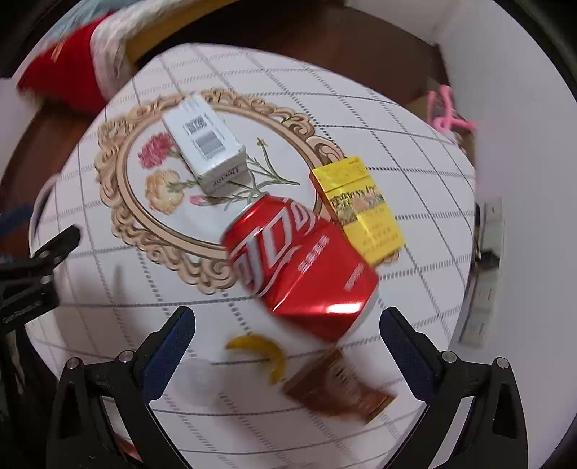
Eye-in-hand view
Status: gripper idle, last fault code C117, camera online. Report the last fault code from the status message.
The last fault code is C117.
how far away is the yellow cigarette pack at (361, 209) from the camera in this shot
19.2 centimetres
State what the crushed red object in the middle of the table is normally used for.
It is normally used to hold a drink.
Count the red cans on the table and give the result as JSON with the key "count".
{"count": 1}
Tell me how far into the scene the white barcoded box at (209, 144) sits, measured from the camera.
16.8 centimetres
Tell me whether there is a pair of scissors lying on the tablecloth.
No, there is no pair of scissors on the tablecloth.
